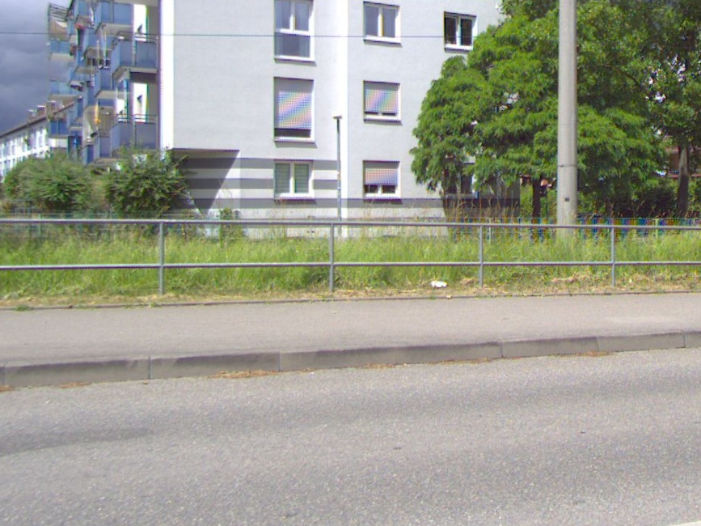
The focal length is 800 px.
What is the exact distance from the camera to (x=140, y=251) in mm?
10694

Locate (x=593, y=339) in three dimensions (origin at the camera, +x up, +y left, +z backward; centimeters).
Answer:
(-71, -232, -749)

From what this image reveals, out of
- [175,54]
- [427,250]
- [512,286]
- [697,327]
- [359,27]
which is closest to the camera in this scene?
[697,327]

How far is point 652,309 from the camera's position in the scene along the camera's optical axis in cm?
865

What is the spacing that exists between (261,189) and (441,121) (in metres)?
6.76

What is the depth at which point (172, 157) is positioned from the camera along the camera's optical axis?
27.3 meters

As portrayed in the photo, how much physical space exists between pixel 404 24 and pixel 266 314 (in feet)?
72.3

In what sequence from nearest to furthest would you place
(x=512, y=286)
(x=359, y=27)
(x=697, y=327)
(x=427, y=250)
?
1. (x=697, y=327)
2. (x=512, y=286)
3. (x=427, y=250)
4. (x=359, y=27)

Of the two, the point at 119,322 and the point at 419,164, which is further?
the point at 419,164

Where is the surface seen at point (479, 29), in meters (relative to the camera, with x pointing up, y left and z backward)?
(7.92, -4.52, -27.33)

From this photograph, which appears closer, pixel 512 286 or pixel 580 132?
pixel 512 286

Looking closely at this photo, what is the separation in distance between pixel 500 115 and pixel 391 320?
53.7 ft

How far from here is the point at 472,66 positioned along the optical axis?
82.3 feet

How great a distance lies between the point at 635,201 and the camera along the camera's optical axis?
56182 millimetres

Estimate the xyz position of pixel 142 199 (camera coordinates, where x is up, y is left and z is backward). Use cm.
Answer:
(200, 656, -2630)

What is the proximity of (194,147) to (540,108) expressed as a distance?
11656 mm

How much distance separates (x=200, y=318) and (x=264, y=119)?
20.1 meters

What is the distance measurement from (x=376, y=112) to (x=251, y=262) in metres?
18.5

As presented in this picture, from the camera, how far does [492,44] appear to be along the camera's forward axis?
2533cm

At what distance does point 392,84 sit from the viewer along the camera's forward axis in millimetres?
28395

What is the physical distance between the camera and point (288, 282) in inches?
415

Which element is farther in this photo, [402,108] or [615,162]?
[402,108]

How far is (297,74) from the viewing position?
90.8ft
